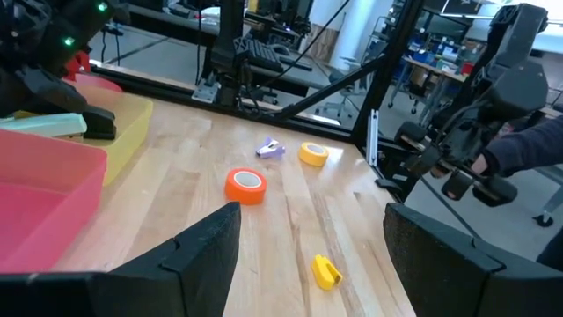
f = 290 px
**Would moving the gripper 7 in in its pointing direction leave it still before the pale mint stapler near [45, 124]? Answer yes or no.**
Yes.

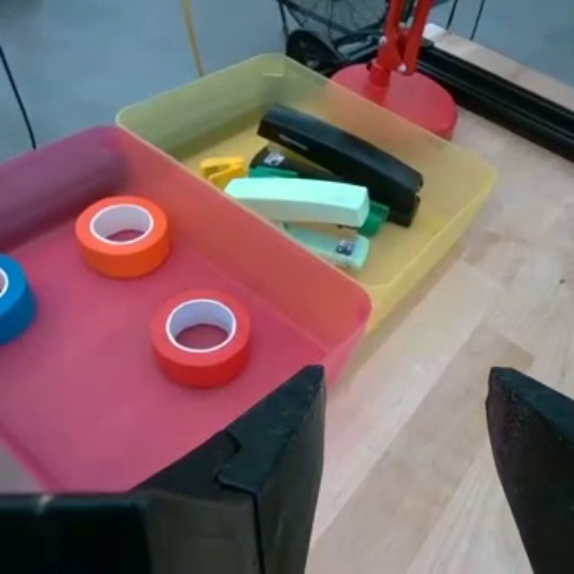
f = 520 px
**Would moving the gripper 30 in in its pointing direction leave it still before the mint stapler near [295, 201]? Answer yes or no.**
No.

